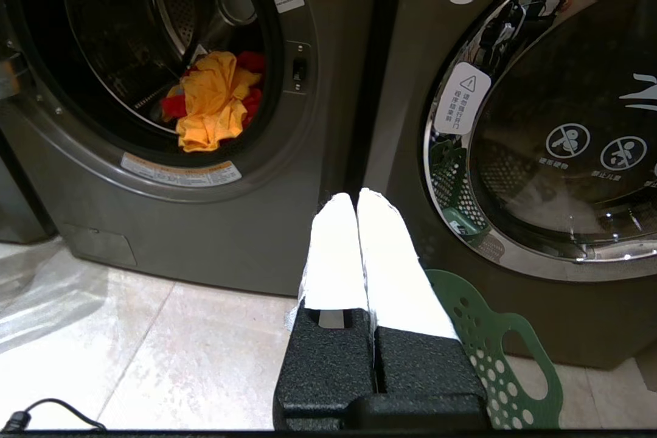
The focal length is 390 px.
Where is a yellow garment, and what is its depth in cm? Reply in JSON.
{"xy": [216, 84], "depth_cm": 78.3}
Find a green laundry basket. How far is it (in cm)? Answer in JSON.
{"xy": [517, 411], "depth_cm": 57.5}
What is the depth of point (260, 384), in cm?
82.1
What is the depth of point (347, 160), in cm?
70.6
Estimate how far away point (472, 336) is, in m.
0.671
